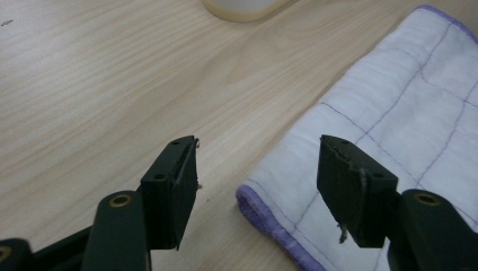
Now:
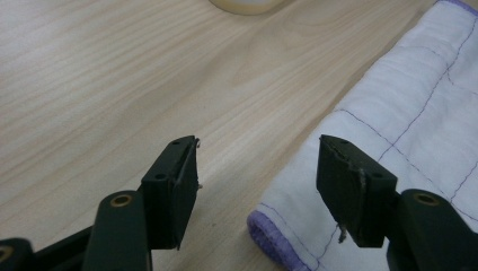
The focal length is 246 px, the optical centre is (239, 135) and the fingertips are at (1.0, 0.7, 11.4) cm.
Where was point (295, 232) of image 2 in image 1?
[285, 213]
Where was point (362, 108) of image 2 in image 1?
[341, 102]
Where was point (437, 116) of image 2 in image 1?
[409, 109]
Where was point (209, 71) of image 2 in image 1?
[206, 71]
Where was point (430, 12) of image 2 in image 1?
[408, 19]
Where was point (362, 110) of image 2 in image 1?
[340, 103]
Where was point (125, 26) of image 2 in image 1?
[133, 32]
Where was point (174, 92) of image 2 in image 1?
[175, 88]
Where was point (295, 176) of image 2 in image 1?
[279, 158]
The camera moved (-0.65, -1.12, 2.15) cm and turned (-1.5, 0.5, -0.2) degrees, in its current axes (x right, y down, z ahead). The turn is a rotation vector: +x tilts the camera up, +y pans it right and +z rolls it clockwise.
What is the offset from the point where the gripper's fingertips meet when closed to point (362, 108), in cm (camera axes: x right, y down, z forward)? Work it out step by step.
Same point in image 1: (341, 102)
Lens distortion: small
Corrected for the turn = (341, 102) rotated by (1.5, -0.5, 0.2) degrees = (339, 96)
Disparity in x = 339 - 362 = -23 px
Pixels from centre = 339 - 239 = 100 px
Depth = (focal length * move right - pixels from centre * move ahead) / disparity = (246 * (-0.65) - 100 * 2.15) / (-23) = (-159.9 - 215) / (-23) = -374.9 / (-23) = 16.3 cm
Right of the camera = (x - centre x) * depth / focal length = (362 - 239) * 16.3 / 246 = 8.2 cm
Down from the camera = (y - centre y) * depth / focal length = (108 - 135) * 16.3 / 246 = -1.8 cm
Offset = (right, down, depth) - fingertips = (8.2, -1.8, 16.3) - (1.0, 0.7, 11.4) = (7.2, -2.5, 4.9) cm
Would closing now pinch that exact spot? no
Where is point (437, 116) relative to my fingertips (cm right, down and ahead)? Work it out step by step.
Same point in image 1: (409, 109)
Lens distortion: small
Corrected for the turn = (409, 109) rotated by (1.5, -0.5, 0.2) degrees = (406, 103)
Disparity in x = 406 - 437 = -31 px
Pixels from centre = 406 - 239 = 167 px
Depth = (focal length * move right - pixels from centre * move ahead) / disparity = (246 * (-0.65) - 167 * 2.15) / (-31) = (-159.9 - 359.05) / (-31) = -518.95 / (-31) = 16.7 cm
Right of the camera: about 13.7 cm
Down from the camera: about -1.3 cm
Offset = (right, down, depth) - fingertips = (13.7, -1.3, 16.7) - (1.0, 0.7, 11.4) = (12.7, -2.0, 5.3) cm
Would closing now pinch that exact spot? no
